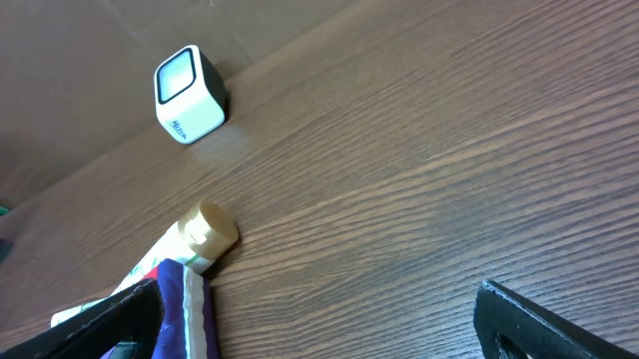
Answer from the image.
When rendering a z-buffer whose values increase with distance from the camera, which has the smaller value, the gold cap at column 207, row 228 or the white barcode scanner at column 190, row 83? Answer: the gold cap
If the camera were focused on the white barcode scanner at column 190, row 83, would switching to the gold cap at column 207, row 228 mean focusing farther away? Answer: no
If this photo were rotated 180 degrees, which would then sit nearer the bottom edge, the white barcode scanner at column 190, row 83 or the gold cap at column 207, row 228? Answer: the white barcode scanner
